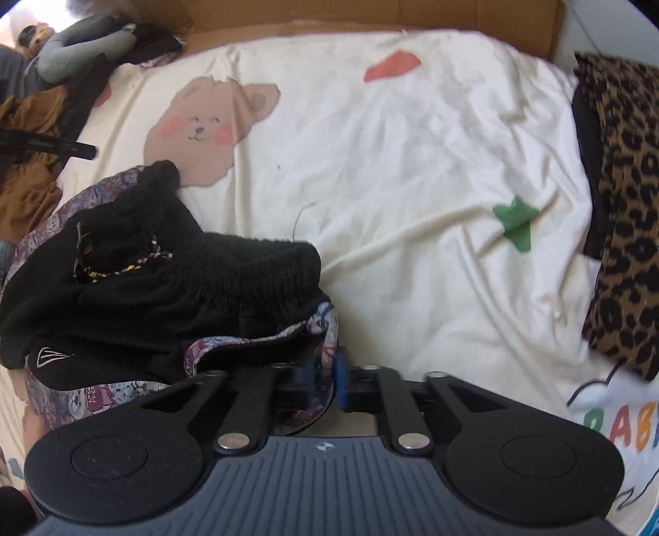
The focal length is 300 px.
### I want the depth gap: how far behind the surface at 552,204 is the surface at 268,58? Roughly is fine. Write numbers in words.
Six inches.

### I want the depth gap: how far behind the surface at 354,515 is the surface at 400,271? Roughly is fine. Write numbers in words.
Seven inches.

### I want the depth gap: how far behind the bed at 412,165 is the surface at 233,165? Roughly is fine. Write numbers in words.
Two inches.

### I want the depth gap: how far behind the surface at 445,200 is the surface at 150,152? Roughly is fine. Write numbers in words.
Four inches.

### Estimate the real-world distance between the bed at 412,165 and the surface at 268,58. Roughly is fine. Write numbers in words.
Eleven inches.

